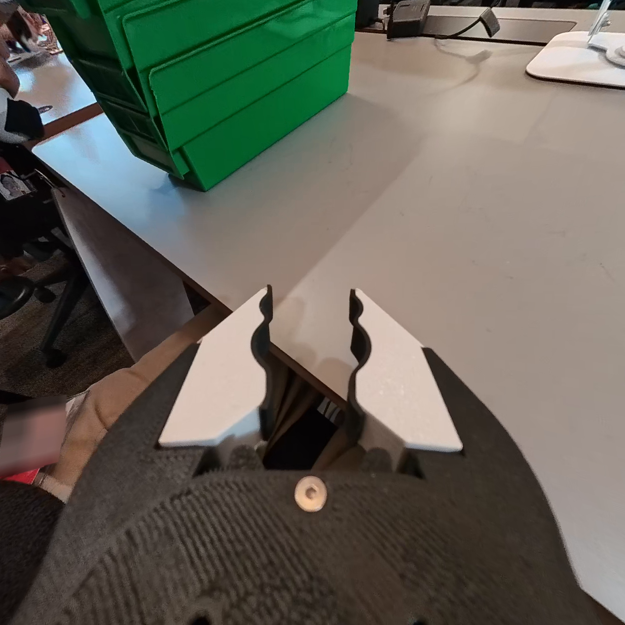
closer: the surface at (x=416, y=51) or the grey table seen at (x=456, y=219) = grey table seen at (x=456, y=219)
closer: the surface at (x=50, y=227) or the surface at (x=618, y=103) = surface at (x=618, y=103)
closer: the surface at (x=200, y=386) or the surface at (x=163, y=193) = surface at (x=200, y=386)
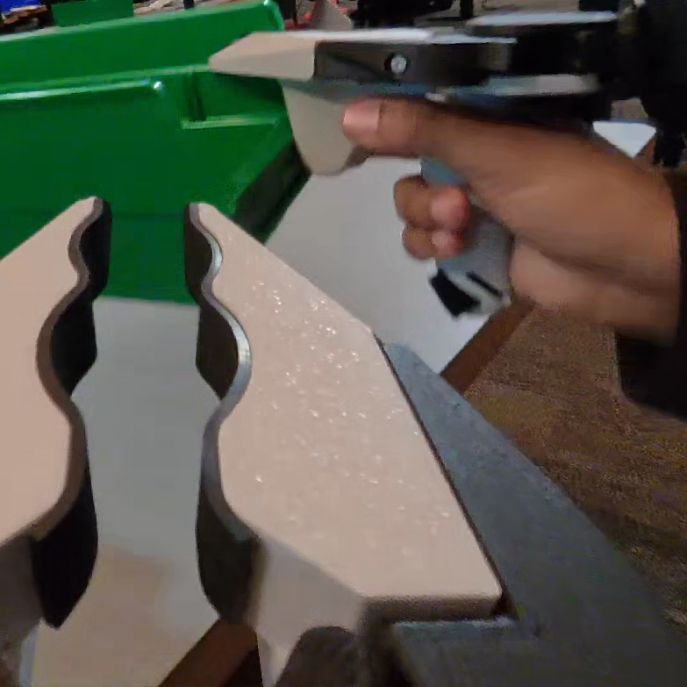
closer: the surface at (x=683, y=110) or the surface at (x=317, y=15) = surface at (x=683, y=110)
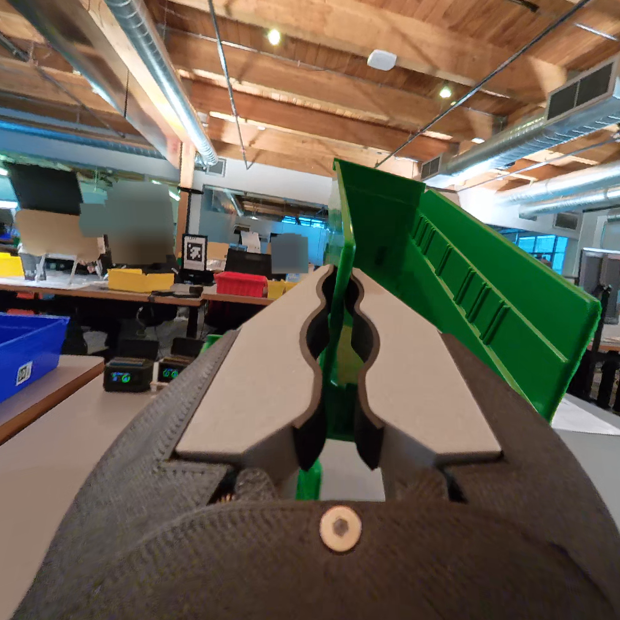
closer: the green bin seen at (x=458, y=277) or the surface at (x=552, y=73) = green bin seen at (x=458, y=277)
